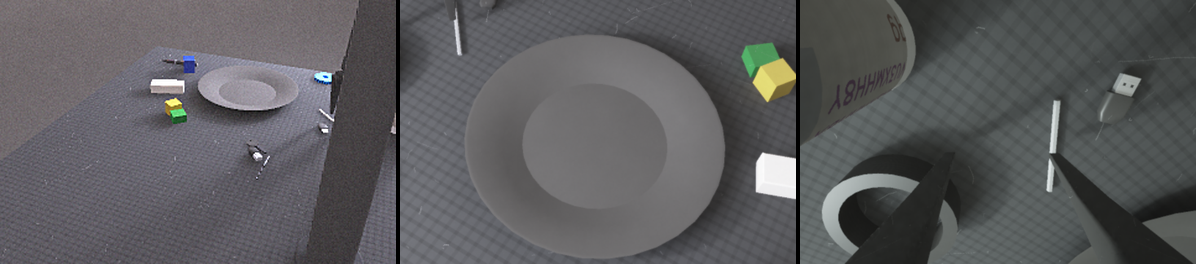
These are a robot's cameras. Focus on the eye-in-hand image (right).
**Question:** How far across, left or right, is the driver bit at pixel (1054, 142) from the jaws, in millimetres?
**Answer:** Right: 37 mm

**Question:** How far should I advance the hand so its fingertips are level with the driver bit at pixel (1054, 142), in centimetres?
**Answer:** About 0.8 cm

